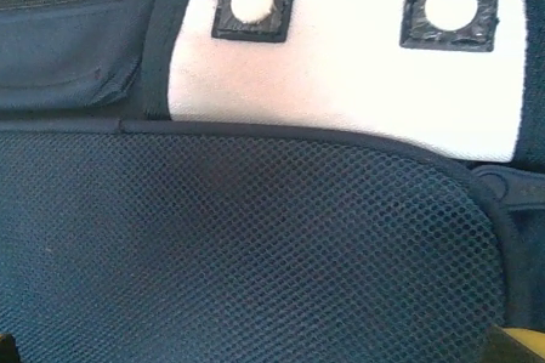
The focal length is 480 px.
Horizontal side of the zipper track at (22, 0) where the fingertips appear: right
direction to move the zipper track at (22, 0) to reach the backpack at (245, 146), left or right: right
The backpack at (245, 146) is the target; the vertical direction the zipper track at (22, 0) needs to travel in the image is down.
